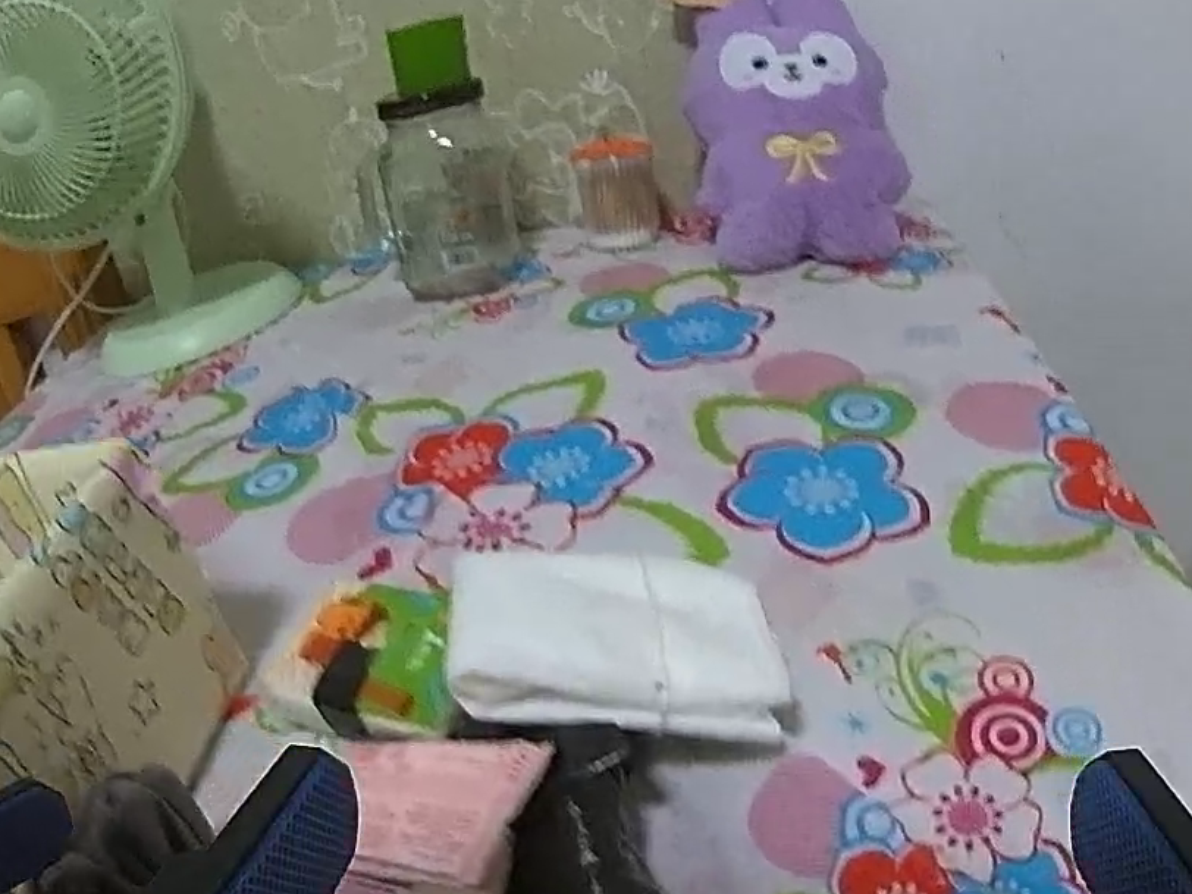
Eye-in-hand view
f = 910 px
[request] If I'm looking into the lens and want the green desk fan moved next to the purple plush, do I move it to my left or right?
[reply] Left
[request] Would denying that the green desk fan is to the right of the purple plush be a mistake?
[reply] No
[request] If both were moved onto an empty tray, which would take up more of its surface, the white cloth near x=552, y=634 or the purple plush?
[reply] The purple plush
